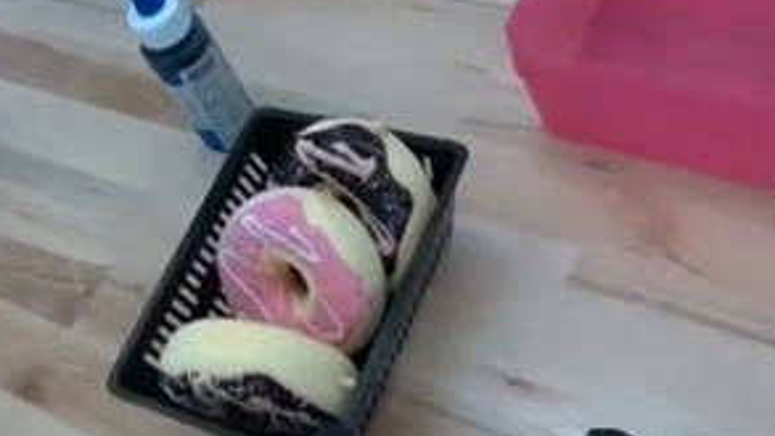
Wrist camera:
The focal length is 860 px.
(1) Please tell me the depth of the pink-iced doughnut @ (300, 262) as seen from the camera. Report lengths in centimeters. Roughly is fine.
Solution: 37
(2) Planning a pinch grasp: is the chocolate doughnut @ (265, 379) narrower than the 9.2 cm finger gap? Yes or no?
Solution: Yes.
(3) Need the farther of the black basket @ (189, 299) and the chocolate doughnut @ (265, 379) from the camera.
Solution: black basket
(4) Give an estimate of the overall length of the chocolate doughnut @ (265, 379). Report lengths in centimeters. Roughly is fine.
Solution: 8
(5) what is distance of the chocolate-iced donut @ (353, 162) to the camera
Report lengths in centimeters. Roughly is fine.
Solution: 37
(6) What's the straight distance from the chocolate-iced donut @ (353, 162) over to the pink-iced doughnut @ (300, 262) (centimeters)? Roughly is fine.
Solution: 5
